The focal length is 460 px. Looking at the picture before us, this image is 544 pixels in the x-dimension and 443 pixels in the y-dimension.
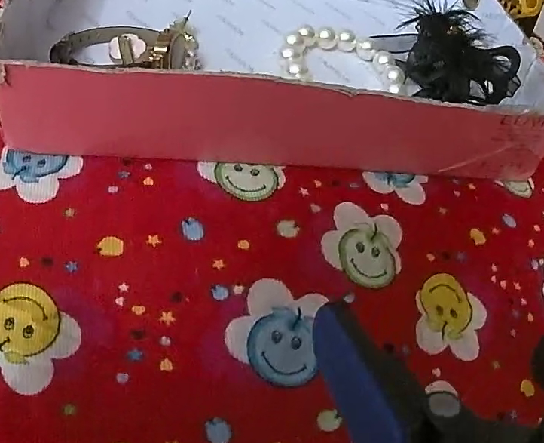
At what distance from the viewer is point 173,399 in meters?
0.13

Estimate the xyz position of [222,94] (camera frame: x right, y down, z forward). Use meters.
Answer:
(-0.016, -0.044, 0.156)

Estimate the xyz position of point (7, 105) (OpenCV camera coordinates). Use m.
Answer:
(-0.095, -0.043, 0.145)

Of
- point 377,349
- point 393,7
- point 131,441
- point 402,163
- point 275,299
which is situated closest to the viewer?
point 377,349

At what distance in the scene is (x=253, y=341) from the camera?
0.498ft

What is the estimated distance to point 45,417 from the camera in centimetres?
11.9

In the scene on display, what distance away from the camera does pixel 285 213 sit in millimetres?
183

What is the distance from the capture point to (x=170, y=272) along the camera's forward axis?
0.16m

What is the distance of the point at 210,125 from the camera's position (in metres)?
0.17

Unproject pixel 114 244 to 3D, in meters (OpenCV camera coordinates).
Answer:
(-0.055, 0.009, 0.157)

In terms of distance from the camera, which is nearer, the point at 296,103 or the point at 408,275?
the point at 296,103

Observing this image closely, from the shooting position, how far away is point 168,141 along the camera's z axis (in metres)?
0.17

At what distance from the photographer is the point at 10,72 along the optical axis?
0.13 metres

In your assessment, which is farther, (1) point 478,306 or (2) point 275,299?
(1) point 478,306

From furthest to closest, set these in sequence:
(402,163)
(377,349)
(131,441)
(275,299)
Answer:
1. (402,163)
2. (275,299)
3. (131,441)
4. (377,349)

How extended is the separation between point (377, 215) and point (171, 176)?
0.09 m

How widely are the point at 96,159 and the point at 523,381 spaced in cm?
20.5

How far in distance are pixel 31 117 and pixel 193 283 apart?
86 millimetres

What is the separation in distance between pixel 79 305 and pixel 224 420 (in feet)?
0.20

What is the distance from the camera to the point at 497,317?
0.18 meters

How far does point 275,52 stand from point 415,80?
7.9cm

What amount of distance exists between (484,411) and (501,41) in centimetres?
22.5

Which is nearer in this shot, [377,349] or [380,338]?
[377,349]
